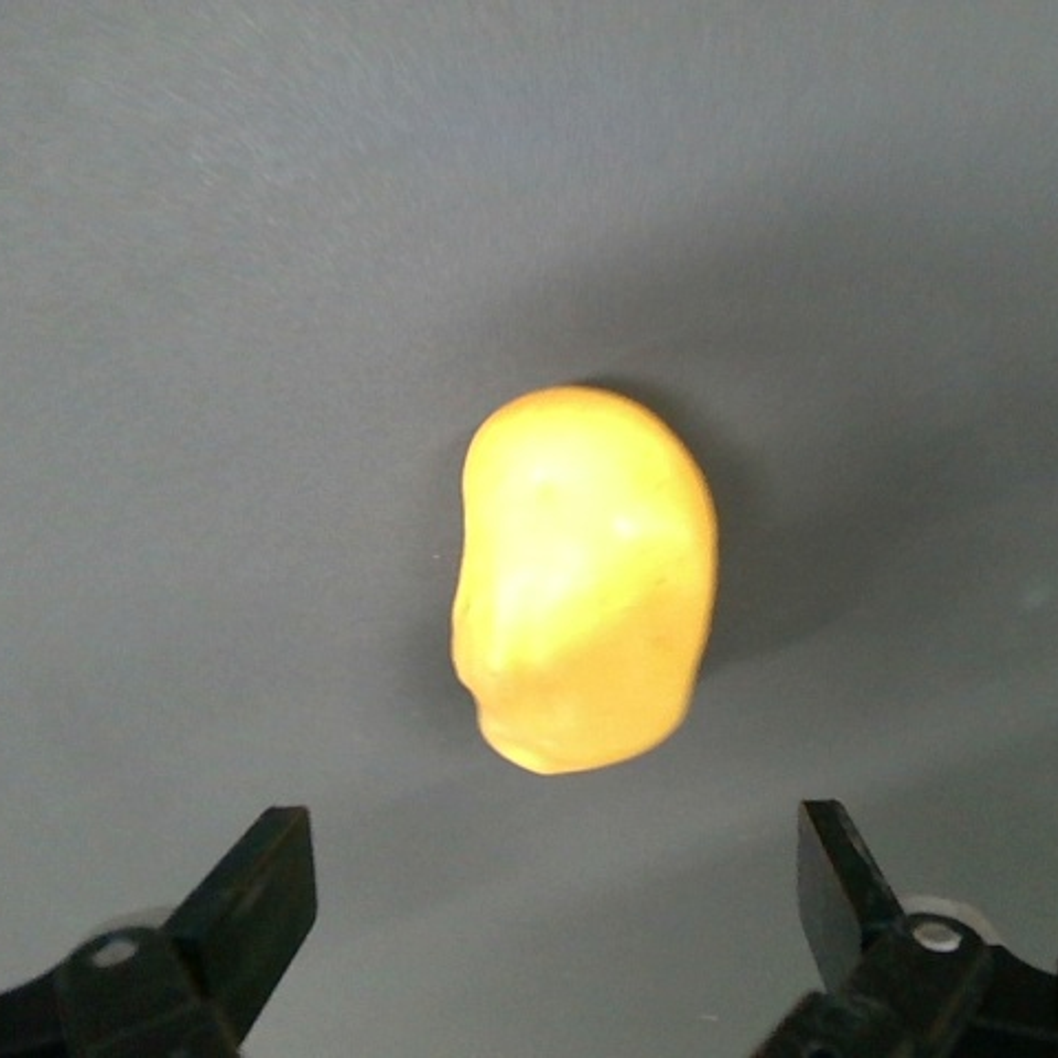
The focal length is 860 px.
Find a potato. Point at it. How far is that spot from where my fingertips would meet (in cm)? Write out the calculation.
Where the fingertips would meet: pixel (559, 861), depth ~ 16.4 cm
Potato: pixel (583, 578), depth ~ 17.9 cm
Ahead = object depth - fingertip depth = 17.9 - 16.4 = 1.5 cm
Right of the fingertips ~ 0.4 cm
Down from the fingertips ~ -5.4 cm
Total distance = sqrt(ahead**2 + right**2 + down**2) = sqrt(1.5**2 + 0.4**2 + (-5.4)**2) = 5.6 cm
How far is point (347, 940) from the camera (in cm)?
27.2
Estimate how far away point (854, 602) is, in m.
0.23
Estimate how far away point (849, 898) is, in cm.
11.9
